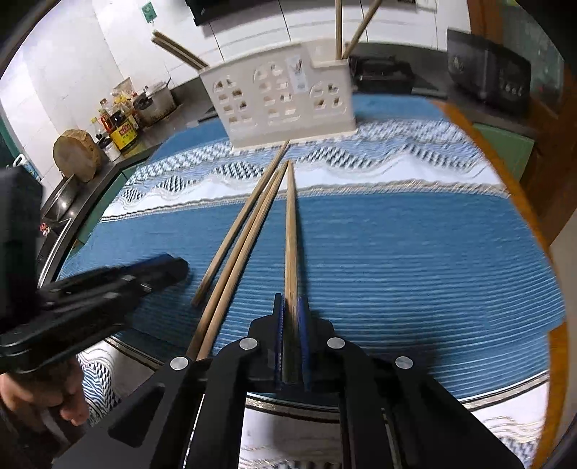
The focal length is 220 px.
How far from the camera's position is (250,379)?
66mm

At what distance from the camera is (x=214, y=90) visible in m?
0.232

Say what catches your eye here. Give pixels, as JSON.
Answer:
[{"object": "black appliance", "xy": [490, 72]}, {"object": "wooden block", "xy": [78, 155]}]

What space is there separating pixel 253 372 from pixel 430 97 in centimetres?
66.0

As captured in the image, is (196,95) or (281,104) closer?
(281,104)

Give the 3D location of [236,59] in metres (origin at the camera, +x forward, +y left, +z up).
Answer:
(0.190, 0.061, 0.221)

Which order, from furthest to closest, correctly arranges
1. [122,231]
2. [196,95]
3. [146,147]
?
[196,95] > [146,147] > [122,231]

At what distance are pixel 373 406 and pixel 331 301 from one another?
104mm

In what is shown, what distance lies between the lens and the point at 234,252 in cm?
19.2

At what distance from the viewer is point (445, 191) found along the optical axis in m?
0.177

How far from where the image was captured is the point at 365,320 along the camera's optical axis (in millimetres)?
137

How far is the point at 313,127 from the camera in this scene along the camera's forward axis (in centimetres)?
26.8

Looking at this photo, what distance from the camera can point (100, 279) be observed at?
12.7 cm

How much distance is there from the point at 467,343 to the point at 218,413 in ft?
0.508

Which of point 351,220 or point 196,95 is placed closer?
point 351,220

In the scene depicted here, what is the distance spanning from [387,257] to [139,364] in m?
0.244

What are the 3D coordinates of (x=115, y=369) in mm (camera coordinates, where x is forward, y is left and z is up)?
(155, 184, -133)

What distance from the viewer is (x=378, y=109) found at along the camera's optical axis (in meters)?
0.320
